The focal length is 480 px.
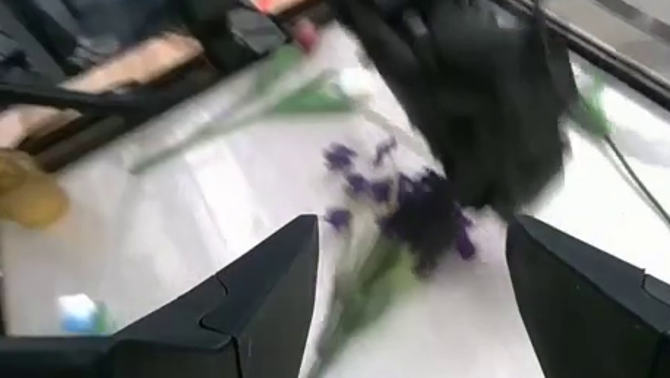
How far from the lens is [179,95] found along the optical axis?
691mm

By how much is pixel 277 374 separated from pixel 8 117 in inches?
32.84

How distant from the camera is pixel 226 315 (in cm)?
6.5

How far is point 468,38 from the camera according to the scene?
263mm

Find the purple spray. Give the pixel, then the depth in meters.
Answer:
(417, 216), 0.483 meters

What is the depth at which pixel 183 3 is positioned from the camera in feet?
1.93

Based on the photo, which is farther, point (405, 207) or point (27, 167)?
point (27, 167)

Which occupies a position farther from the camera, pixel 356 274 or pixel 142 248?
pixel 142 248

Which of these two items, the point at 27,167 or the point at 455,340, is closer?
the point at 455,340

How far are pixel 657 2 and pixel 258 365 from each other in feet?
7.40

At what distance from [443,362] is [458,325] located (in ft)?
0.11

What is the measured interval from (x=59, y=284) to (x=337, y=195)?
326 mm

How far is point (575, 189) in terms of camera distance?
0.47 meters

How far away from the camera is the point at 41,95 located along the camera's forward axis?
23.61 inches

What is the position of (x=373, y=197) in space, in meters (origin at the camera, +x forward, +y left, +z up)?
(0.524, -0.044, -0.008)

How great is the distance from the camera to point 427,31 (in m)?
0.28

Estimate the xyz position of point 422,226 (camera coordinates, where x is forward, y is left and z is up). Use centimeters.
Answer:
(47.4, -8.8, -3.7)

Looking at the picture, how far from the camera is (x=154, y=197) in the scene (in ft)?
2.00
